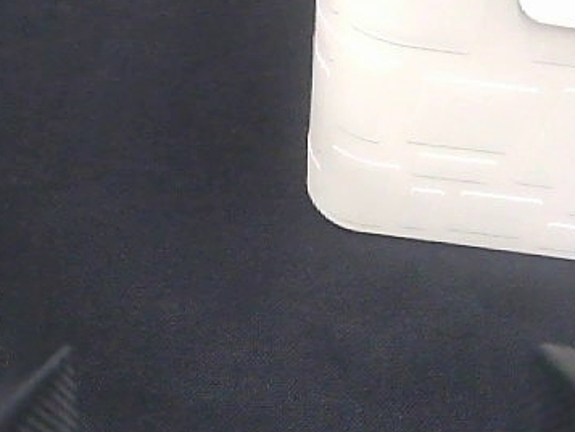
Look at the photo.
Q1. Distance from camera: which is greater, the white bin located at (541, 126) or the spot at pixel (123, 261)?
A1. the spot at pixel (123, 261)

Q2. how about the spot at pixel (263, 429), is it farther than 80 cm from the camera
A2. no

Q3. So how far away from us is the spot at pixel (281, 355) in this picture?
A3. 38.8 cm

